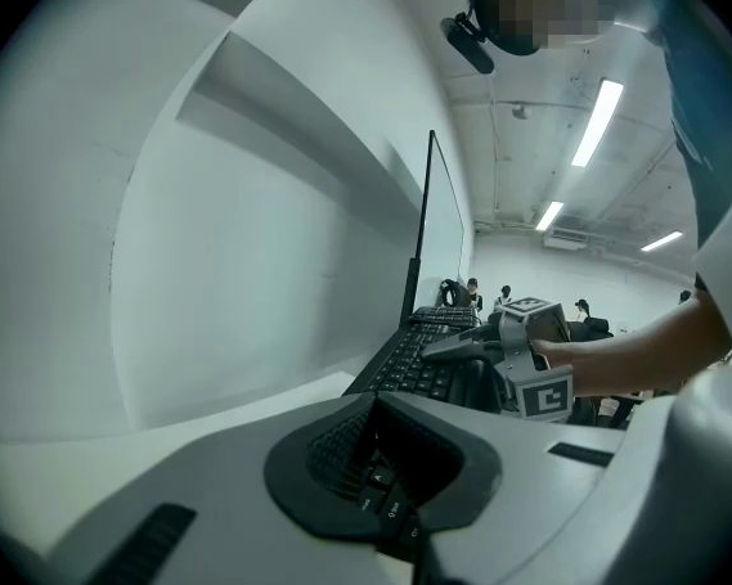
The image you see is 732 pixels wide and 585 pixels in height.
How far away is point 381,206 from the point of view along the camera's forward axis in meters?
0.924

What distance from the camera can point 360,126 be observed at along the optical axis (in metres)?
0.503

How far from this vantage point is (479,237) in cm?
427.1

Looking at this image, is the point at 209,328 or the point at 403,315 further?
the point at 403,315

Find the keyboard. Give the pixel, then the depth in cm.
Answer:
(414, 359), 25.6 cm

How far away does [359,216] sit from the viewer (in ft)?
2.638

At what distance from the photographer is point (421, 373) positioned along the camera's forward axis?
0.224 metres

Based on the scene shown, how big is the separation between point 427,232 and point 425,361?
1.848ft

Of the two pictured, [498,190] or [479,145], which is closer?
[479,145]

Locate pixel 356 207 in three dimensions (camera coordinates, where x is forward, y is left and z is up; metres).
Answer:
(0.782, 0.038, 0.357)

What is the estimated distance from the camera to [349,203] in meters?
0.740

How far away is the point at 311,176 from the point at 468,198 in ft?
9.715

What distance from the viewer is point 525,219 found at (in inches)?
129.52

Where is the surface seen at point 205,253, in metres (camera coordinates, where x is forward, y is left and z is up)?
(0.370, 0.367, 0.092)

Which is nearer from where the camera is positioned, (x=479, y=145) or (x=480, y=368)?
(x=480, y=368)

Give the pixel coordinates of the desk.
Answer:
(111, 446)

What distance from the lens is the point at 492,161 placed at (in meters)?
2.027

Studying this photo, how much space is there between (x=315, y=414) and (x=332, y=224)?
690 millimetres

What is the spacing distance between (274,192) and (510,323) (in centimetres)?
60.0
